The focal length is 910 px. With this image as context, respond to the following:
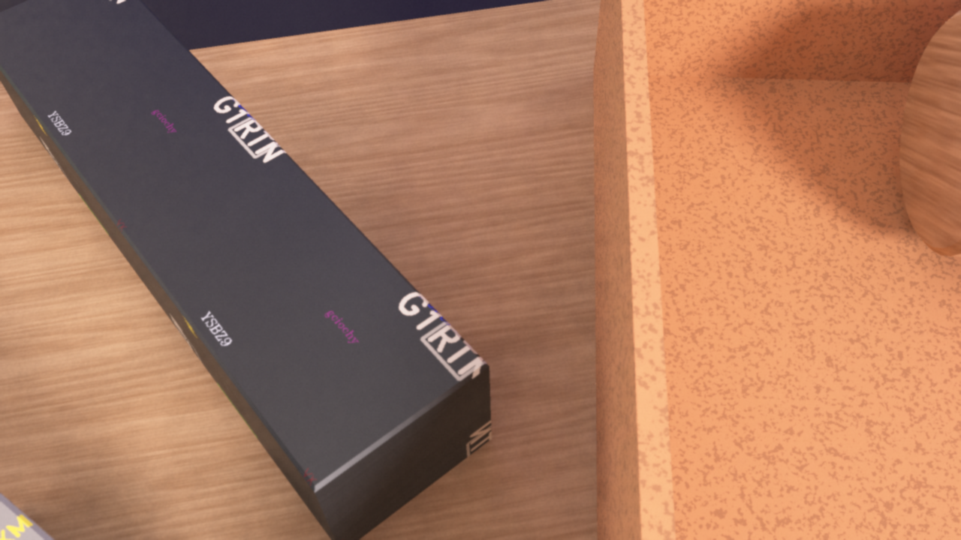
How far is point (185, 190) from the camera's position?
8.73 inches

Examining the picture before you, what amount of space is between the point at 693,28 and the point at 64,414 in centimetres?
20.7

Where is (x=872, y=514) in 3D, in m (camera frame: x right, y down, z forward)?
(0.089, 0.055, 0.205)

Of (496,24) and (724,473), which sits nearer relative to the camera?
(724,473)

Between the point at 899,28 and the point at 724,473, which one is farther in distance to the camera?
the point at 899,28

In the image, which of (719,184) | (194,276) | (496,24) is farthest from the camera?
(496,24)

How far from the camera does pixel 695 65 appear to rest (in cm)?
28.7

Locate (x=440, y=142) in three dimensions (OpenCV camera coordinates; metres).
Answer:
(-0.012, -0.039, 0.280)

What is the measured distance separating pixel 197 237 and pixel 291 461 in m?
0.064

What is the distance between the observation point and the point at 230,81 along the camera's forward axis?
0.980 ft

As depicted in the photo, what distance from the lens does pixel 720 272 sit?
24.5 centimetres

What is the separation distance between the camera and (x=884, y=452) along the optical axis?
0.214m

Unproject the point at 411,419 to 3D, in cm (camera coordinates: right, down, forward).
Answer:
(-1.4, 3.0, 18.4)

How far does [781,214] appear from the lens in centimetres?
25.7

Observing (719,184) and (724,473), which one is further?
(719,184)

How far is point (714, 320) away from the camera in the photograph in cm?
23.6

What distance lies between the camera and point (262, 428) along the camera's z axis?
0.193 metres

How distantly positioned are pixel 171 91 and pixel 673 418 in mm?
156

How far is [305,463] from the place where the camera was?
0.587 ft

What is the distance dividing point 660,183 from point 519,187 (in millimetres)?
41

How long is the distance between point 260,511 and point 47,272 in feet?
0.325

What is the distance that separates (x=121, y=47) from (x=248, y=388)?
0.395 feet

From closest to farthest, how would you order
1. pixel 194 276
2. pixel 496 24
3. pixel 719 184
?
pixel 194 276
pixel 719 184
pixel 496 24
